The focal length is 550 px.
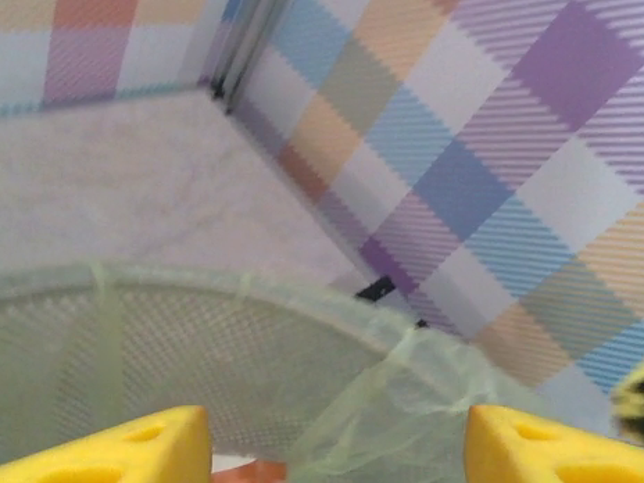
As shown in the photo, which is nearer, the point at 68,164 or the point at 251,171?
the point at 68,164

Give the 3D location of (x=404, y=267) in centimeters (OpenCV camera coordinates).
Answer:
(10.4, 3.2, 68.8)

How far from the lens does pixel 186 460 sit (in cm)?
8.1

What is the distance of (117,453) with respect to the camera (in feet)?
0.241

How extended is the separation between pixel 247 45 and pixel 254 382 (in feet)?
1.945

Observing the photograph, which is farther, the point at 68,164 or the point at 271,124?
the point at 271,124

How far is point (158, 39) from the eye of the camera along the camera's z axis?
2.042 ft

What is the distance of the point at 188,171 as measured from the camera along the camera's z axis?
0.601 metres

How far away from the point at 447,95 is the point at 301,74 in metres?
0.204

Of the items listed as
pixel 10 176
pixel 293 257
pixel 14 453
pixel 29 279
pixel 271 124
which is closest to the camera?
pixel 29 279

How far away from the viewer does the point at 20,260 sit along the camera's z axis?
17.58 inches

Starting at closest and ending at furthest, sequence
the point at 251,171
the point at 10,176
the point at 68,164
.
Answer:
the point at 10,176, the point at 68,164, the point at 251,171

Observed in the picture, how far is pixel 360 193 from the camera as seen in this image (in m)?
0.696

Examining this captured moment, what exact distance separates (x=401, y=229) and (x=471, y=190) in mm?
108

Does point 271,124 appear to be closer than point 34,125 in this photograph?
No

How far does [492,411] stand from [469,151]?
53.5 centimetres

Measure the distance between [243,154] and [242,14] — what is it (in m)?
0.181

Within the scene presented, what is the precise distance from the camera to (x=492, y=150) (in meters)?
0.571

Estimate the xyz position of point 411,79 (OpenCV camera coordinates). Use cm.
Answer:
(10.0, -18.1, 60.3)

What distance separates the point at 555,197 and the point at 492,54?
0.519 ft

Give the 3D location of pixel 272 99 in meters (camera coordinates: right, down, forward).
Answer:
(-0.067, -0.193, 0.738)

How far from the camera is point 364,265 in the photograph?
2.156 ft

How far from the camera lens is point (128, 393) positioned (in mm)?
182
